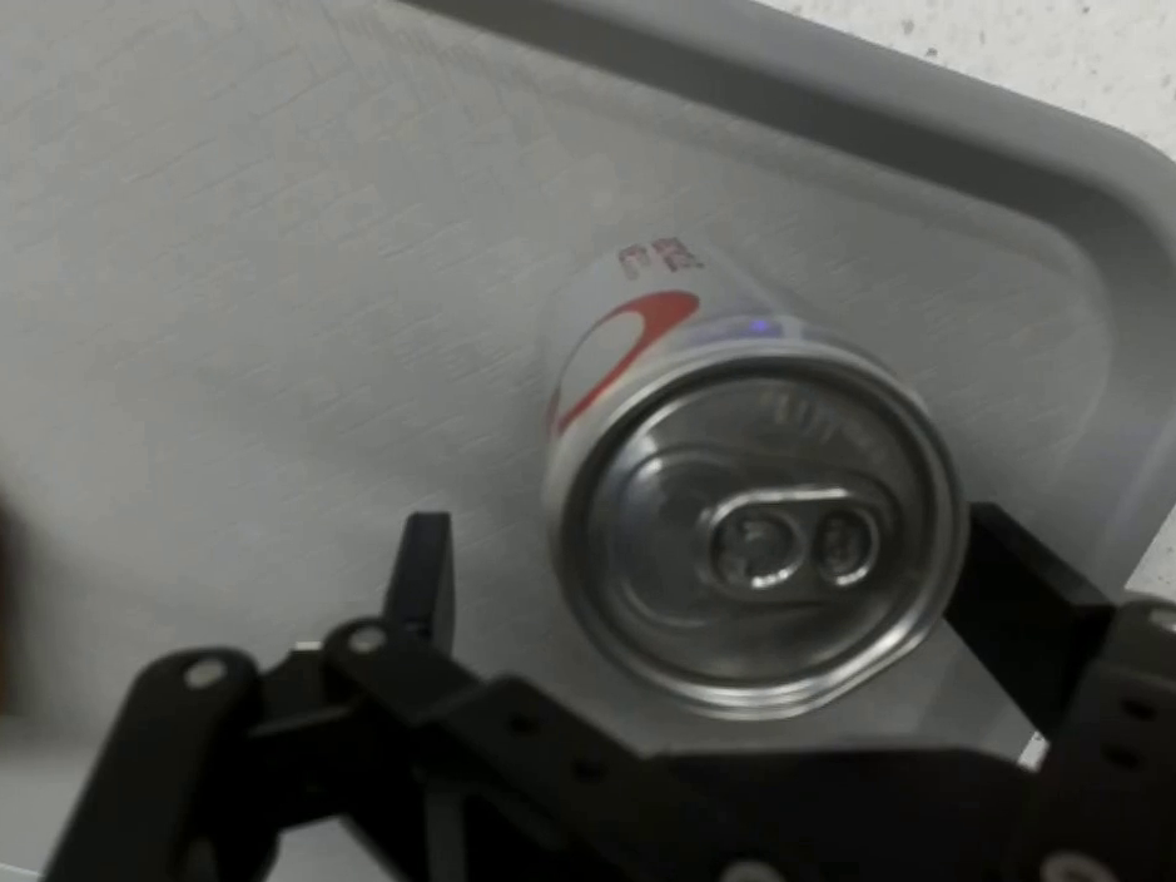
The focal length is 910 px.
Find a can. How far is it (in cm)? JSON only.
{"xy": [754, 496], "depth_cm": 11.8}
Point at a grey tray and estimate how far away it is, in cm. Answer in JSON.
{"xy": [203, 229], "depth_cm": 21.1}
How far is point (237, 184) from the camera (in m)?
0.208
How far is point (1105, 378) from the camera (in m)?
0.221
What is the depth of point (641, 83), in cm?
19.9
